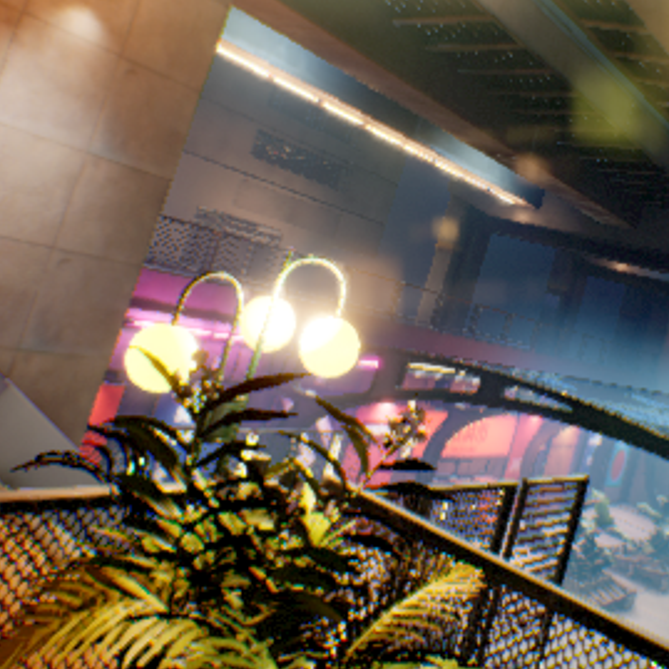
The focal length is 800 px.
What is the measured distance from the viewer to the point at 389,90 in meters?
23.5

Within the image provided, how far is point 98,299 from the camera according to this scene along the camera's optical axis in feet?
43.8

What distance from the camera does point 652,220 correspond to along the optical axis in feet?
115

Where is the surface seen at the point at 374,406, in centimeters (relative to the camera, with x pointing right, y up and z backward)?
(147, -206, -2585)

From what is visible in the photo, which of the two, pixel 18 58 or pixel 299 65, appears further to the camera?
pixel 299 65

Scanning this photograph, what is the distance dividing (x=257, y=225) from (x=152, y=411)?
29.2 m

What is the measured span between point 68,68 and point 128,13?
4.08ft

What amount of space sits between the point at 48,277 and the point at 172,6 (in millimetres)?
4538

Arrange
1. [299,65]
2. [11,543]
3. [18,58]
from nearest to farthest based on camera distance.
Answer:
1. [11,543]
2. [18,58]
3. [299,65]

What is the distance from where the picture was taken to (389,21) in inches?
813

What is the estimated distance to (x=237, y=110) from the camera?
44.3 meters

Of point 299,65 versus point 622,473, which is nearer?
point 299,65

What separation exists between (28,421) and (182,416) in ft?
41.2

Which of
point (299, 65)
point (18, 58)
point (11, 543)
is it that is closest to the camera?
point (11, 543)

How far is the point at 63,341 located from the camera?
13.2 m

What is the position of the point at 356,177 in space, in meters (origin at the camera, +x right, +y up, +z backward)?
(1.72, 10.60, -52.31)

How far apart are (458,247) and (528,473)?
598 inches

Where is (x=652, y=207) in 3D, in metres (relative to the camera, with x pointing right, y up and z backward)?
(15.08, 5.99, -35.14)

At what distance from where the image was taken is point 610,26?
1631cm

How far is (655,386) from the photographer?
146ft

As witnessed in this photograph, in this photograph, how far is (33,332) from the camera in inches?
504

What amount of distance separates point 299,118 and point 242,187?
598 centimetres

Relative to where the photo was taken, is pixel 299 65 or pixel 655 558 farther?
pixel 655 558
